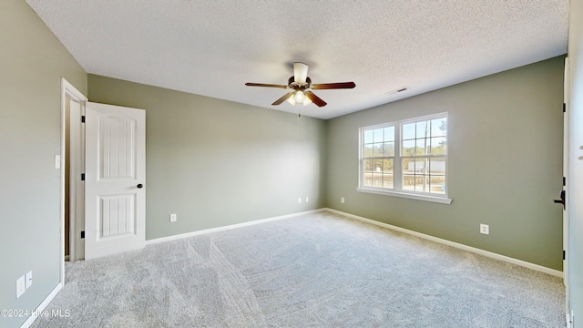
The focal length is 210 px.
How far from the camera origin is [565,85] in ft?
6.73

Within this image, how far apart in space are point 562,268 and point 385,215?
84.4 inches

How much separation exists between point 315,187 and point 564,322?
406cm

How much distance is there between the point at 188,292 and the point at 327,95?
3322 mm

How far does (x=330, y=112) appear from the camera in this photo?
15.8 ft

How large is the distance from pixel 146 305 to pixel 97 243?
5.19 feet

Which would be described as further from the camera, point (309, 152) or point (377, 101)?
point (309, 152)

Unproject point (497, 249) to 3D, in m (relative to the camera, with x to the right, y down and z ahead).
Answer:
(2.72, 1.12, 2.76)

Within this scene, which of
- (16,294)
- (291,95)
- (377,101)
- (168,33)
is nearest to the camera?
(16,294)

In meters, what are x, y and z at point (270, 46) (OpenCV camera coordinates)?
(-0.22, -1.22, 2.18)

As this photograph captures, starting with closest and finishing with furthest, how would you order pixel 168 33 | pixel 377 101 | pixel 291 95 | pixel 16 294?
pixel 16 294 → pixel 168 33 → pixel 291 95 → pixel 377 101

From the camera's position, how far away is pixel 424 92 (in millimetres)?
3500

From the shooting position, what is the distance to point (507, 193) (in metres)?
2.70

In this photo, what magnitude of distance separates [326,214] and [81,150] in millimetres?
4510

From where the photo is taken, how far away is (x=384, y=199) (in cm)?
416

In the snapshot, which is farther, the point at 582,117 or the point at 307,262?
the point at 307,262

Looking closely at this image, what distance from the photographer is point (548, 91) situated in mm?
2395

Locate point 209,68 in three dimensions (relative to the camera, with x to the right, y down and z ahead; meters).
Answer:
(-1.06, -1.23, 2.71)

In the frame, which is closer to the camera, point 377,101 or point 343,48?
point 343,48

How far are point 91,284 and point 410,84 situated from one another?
15.2ft

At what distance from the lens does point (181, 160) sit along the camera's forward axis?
140 inches

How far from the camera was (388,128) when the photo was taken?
4234mm

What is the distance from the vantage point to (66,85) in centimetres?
221
